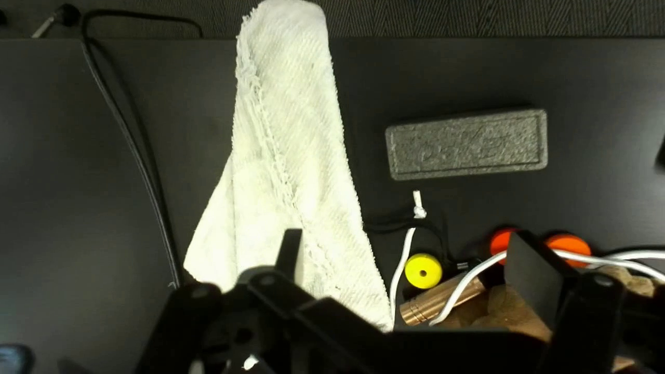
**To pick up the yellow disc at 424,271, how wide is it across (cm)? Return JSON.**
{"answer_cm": 3.8}

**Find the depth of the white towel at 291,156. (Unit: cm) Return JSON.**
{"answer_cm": 36.9}

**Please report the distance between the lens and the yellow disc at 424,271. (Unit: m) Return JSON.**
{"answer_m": 0.387}

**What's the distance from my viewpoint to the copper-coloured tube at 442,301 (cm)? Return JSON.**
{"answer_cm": 37.9}

